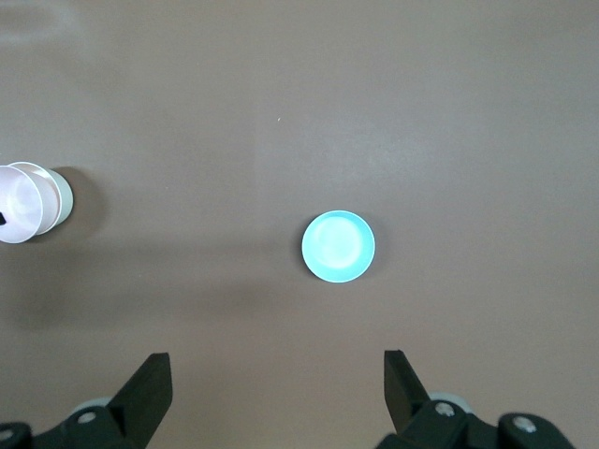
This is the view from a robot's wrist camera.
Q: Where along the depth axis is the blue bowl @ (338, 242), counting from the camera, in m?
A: 0.634 metres.
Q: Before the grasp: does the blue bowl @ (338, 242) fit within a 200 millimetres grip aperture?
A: Yes.
